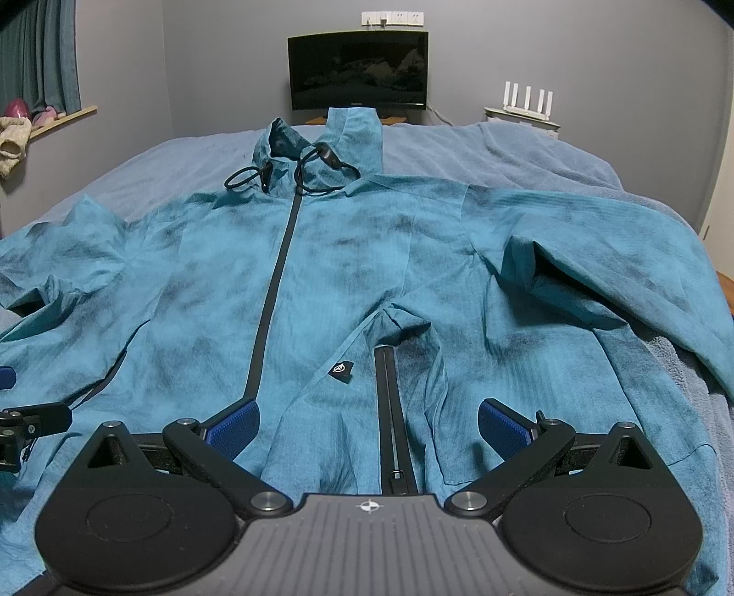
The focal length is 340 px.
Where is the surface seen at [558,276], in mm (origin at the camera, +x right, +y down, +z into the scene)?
(169, -36, 264)

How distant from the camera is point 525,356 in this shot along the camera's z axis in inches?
9.47

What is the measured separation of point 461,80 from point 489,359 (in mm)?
1848

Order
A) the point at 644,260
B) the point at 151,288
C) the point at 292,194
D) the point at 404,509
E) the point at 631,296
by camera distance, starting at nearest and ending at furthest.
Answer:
1. the point at 404,509
2. the point at 631,296
3. the point at 644,260
4. the point at 151,288
5. the point at 292,194

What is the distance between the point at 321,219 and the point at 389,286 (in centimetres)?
19.7

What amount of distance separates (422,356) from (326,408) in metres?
0.106

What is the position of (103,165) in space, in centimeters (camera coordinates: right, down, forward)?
(-164.3, -96.4, 154.4)

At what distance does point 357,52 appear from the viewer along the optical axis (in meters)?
1.427

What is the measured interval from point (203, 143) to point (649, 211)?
124.1cm

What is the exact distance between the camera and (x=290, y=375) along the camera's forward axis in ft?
1.022

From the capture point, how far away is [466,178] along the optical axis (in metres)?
0.619

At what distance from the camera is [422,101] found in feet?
5.109

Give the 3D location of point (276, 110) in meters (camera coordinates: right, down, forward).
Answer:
(-0.555, -1.319, 1.850)

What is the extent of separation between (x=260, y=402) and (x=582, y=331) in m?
0.285

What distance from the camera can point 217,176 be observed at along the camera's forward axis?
695 mm

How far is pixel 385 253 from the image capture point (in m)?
0.441

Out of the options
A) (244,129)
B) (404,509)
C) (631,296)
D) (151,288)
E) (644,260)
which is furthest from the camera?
(244,129)

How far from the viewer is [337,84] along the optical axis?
1.571 m

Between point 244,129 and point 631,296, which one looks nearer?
point 631,296

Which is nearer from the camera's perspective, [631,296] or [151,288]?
[631,296]

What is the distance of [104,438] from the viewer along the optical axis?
6.7 centimetres

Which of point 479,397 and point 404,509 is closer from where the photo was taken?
point 404,509

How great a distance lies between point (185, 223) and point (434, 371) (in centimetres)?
48.3
